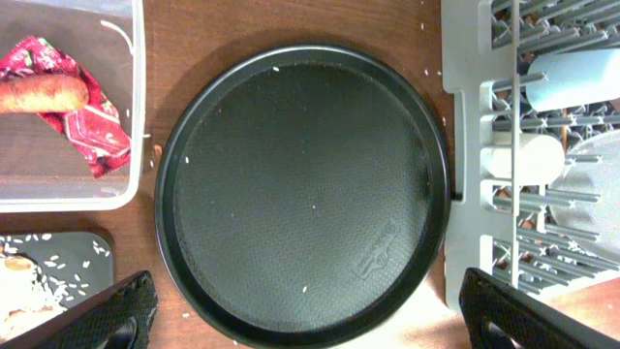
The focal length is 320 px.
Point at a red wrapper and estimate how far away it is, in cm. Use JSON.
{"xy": [89, 125], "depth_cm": 29.3}
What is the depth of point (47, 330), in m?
0.061
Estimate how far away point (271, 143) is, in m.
0.358
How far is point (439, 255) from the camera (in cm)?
45.2
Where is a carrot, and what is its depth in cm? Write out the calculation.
Location: (35, 93)
Opposite edges: (43, 75), (44, 111)
Size in the image = sqrt((44 - 43)**2 + (111 - 75)**2) = 36 px
Actual size ~ 3.1 cm
Depth = focal length * actual size / size in the image = 320 * 3.1 / 36 = 27.6 cm
